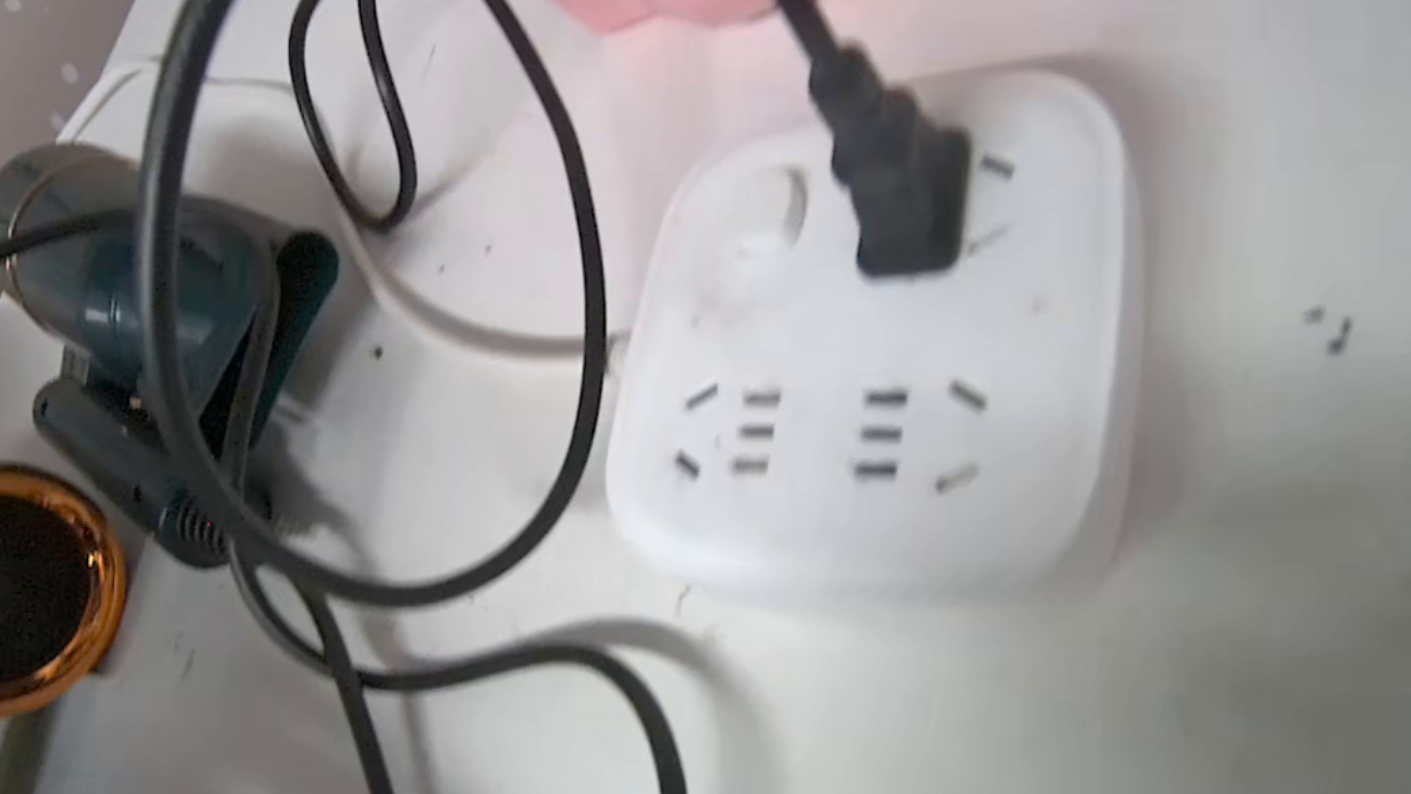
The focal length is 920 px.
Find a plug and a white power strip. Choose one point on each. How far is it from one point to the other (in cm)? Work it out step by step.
Plug: pixel (901, 162), depth ~ 15.3 cm
White power strip: pixel (864, 439), depth ~ 16.3 cm
Gap in the image plane ~ 4.3 cm
Depth gap = 16.3 - 15.3 = 1.0 cm
Distance = sqrt(gap in the image plane**2 + depth gap**2) = sqrt(4.3**2 + 1.0**2) = 4.4 cm
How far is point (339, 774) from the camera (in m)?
0.239
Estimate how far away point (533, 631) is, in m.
0.221
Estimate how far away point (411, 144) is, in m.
0.318
